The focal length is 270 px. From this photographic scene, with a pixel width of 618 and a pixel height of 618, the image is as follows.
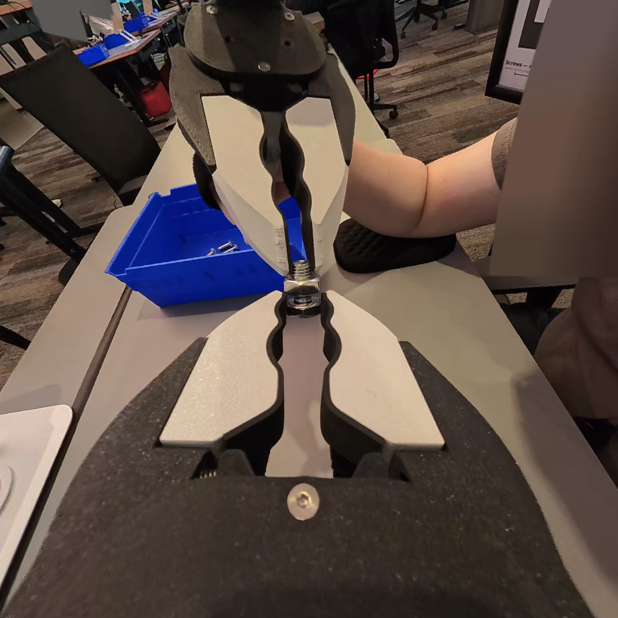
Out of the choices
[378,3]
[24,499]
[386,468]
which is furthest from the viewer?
[378,3]

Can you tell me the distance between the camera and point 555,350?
356mm

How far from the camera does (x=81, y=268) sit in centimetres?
60.3

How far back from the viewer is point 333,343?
9.7 centimetres

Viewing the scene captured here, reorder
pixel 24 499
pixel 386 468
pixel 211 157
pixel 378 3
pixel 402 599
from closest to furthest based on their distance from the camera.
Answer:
1. pixel 402 599
2. pixel 386 468
3. pixel 211 157
4. pixel 24 499
5. pixel 378 3

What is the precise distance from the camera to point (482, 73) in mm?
2378

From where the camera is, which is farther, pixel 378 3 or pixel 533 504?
pixel 378 3

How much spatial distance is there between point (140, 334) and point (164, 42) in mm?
5859

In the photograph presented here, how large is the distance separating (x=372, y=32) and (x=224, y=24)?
2055 millimetres

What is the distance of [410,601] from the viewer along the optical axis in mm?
39

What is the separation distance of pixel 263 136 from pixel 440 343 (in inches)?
11.76

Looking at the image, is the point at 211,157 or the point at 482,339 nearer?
the point at 211,157

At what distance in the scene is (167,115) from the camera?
378.2cm

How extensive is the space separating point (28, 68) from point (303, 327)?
142.2cm

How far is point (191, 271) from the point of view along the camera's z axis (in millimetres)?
386

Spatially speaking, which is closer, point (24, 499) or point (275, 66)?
point (275, 66)

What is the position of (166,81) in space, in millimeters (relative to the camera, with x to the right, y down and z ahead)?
(-2172, -3446, 4129)

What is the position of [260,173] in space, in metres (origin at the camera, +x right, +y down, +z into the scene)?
(-0.022, -0.062, 0.126)

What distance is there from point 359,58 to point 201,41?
2075 millimetres

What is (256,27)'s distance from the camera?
142 millimetres

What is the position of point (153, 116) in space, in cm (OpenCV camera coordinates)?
(-219.5, -270.1, 383.2)

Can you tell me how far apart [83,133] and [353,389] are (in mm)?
1499

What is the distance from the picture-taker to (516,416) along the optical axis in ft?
0.890
